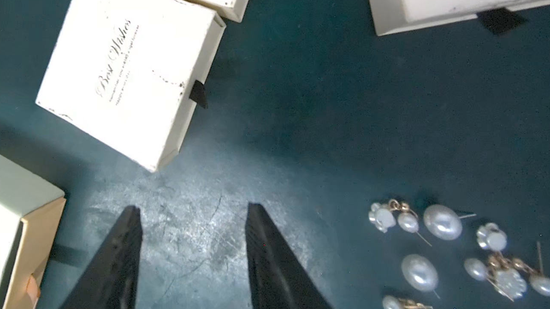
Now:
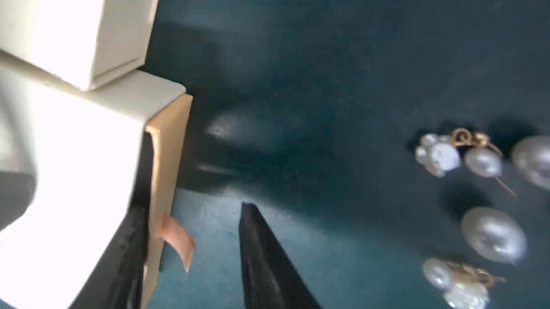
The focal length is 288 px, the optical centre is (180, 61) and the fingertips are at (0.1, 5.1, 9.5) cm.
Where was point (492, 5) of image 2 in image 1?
[401, 123]
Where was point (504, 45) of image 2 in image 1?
[410, 148]
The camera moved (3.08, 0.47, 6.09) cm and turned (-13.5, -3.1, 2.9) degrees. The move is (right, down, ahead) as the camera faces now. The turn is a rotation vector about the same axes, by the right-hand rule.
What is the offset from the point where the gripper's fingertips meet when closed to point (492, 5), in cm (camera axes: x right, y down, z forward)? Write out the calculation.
Match in image 1: (401, 123)
Lens distortion: small
Without the rotation = (401, 123) rotated by (13.5, 3.1, -2.9) degrees = (424, 44)
Parallax in x = 424 - 492 = -68 px
Pixels from centre = 424 - 180 = 244 px
Depth = (focal length × move right - pixels from centre × move ahead) / parallax = (288 × 3.08 - 244 × 6.09) / (-68) = (887.04 - 1485.96) / (-68) = -598.92 / (-68) = 8.8 cm
Right of the camera = (x - centre x) × depth / focal length = (492 - 180) × 8.8 / 288 = 9.5 cm
Down from the camera = (y - centre y) × depth / focal length = (5 - 61) × 8.8 / 288 = -1.7 cm
From the fingertips = (right, down, depth) - fingertips = (9.5, -1.7, 8.8) - (0.1, 5.1, 9.5) = (9.4, -6.8, -0.7) cm
Between the fingers? no
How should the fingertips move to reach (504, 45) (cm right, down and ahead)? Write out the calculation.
Match in image 1: (410, 148)
Lens distortion: small
Without the rotation = (410, 148) rotated by (13.5, 3.1, -2.9) degrees = (430, 68)
Parallax in x = 430 - 504 = -74 px
Pixels from centre = 430 - 180 = 250 px
Depth = (focal length × move right - pixels from centre × move ahead) / parallax = (288 × 3.08 - 250 × 6.09) / (-74) = (887.04 - 1522.5) / (-74) = -635.46 / (-74) = 8.6 cm
Right of the camera = (x - centre x) × depth / focal length = (504 - 180) × 8.6 / 288 = 9.7 cm
Down from the camera = (y - centre y) × depth / focal length = (45 - 61) × 8.6 / 288 = -0.5 cm
From the fingertips = (right, down, depth) - fingertips = (9.7, -0.5, 8.6) - (0.1, 5.1, 9.5) = (9.6, -5.6, -0.9) cm
Between the fingers? no
